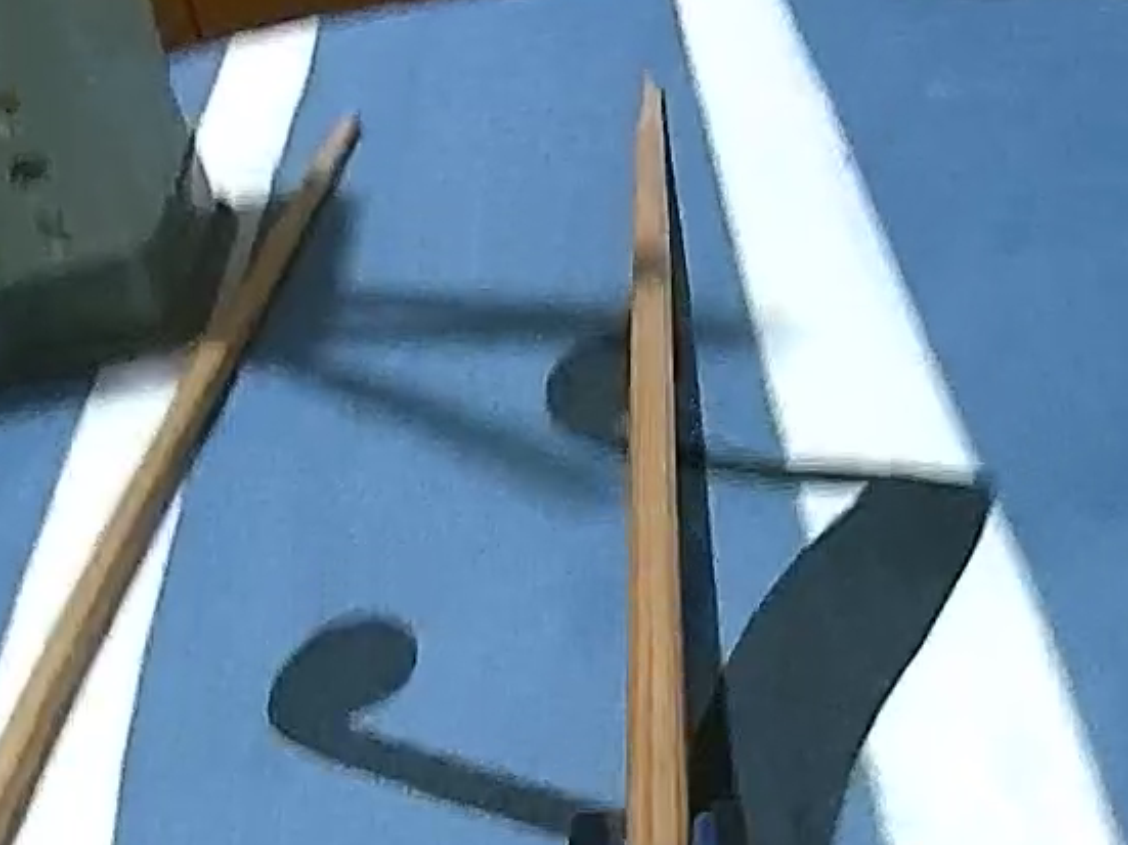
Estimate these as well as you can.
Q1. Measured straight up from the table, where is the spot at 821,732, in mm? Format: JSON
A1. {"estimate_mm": 0}

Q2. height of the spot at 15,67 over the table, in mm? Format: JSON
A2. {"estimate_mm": 68}

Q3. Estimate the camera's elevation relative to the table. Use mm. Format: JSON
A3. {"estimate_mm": 137}

